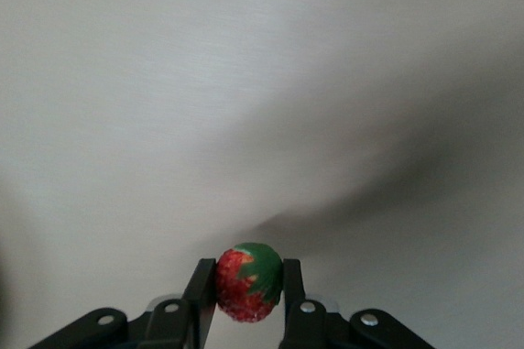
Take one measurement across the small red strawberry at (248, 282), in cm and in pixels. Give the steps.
Physical size ≈ 3.2 cm
Edge pixels: (248, 243), (248, 321)
Size in pixels = 321 − 243 = 78 px
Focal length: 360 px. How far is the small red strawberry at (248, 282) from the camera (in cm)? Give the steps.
Depth = focal length × physical size / size in pixels = 360 × 3.2 / 78 = 14.8 cm
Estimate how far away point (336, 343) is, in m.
0.11
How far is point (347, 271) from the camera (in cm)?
20.7
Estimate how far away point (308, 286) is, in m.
0.21
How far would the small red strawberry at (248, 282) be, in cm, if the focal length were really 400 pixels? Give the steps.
Depth = focal length × physical size / size in pixels = 400 × 3.2 / 78 = 16.4 cm
